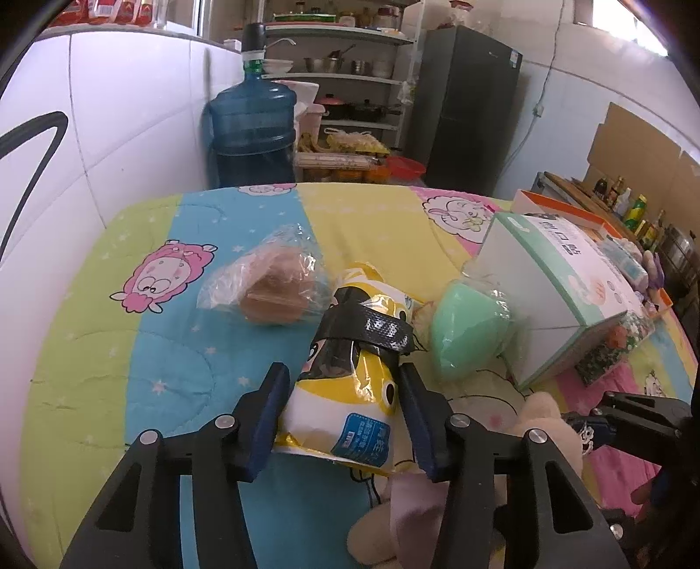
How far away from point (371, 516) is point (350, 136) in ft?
4.695

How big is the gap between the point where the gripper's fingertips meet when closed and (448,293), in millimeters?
66

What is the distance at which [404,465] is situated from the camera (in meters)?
0.104

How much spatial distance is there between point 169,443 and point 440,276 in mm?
191

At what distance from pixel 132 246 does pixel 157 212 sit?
57 millimetres

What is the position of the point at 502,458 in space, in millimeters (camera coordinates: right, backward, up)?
(48, -61, -48)

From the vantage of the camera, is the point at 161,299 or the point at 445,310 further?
the point at 161,299

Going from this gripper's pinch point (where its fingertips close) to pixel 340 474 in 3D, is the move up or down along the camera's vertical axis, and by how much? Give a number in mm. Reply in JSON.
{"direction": "down", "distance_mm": 41}

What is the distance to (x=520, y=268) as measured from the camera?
0.125 m

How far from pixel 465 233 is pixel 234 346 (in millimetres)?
221

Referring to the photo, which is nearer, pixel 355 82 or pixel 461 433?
pixel 461 433

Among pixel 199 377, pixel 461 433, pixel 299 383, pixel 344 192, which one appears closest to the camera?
pixel 461 433

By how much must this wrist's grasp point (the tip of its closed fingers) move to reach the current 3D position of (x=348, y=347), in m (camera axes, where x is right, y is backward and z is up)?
(0.002, 0.020, 0.015)

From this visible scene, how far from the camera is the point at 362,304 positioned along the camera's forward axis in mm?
125

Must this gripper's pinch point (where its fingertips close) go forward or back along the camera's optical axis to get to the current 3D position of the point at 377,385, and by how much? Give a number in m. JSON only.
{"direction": "back", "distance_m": 0.028}

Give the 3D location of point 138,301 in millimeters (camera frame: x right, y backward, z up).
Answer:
(-146, -150, -1)

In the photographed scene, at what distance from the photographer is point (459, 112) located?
137.4cm

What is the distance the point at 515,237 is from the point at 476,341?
0.211 ft

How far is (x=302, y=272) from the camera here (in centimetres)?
13.3

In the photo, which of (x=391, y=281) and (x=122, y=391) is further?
(x=391, y=281)

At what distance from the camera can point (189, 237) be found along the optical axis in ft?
0.657

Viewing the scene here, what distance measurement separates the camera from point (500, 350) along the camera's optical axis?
0.403 ft

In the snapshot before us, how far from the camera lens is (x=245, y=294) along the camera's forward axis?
0.418 ft

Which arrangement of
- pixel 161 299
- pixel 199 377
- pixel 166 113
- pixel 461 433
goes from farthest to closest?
pixel 166 113
pixel 161 299
pixel 199 377
pixel 461 433

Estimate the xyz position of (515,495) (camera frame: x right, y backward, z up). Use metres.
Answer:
(0.050, -0.052, -0.058)

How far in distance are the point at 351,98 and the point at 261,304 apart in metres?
2.128

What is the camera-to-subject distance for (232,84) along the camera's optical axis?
764mm
